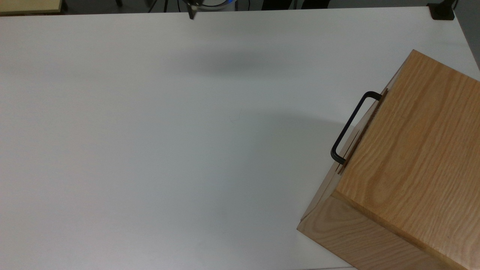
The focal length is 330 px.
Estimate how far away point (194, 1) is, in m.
0.60
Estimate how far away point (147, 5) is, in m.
0.66
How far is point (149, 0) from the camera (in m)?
0.66
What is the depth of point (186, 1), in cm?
60.6
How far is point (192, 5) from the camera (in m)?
0.62
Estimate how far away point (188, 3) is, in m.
0.61
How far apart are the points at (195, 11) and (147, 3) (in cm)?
10.2
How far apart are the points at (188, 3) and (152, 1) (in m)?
0.10
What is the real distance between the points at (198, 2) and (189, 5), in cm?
2.4
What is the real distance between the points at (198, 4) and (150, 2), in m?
0.12
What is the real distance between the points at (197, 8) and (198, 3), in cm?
3.9
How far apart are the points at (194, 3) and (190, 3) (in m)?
0.008
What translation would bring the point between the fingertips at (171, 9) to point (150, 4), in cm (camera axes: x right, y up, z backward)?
-4.2, 1.1, -0.2
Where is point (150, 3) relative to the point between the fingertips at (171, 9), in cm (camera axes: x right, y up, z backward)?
-4.2, 1.1, -0.2
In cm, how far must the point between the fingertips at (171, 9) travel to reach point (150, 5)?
4.4
